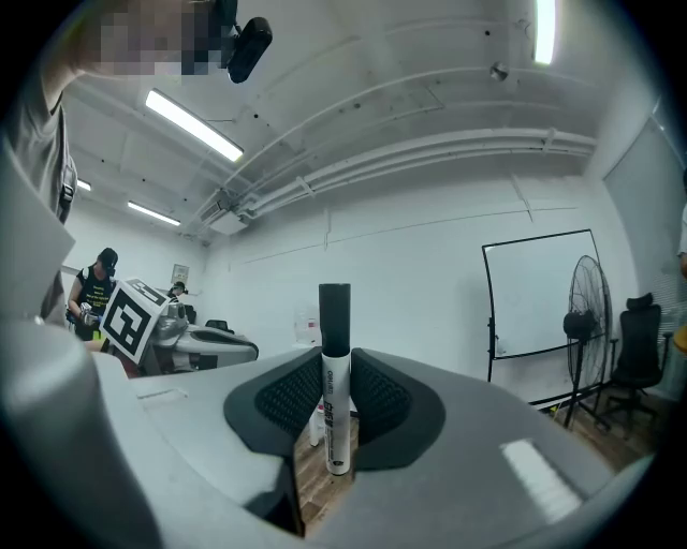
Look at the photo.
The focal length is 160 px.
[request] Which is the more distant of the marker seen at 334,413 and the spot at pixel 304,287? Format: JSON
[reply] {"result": "spot at pixel 304,287"}
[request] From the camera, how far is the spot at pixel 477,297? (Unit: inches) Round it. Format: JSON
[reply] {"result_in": 48}
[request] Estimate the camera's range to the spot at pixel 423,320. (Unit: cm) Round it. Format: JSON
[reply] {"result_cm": 140}
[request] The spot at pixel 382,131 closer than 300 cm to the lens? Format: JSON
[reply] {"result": true}
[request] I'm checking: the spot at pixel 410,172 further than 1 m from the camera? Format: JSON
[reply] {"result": true}
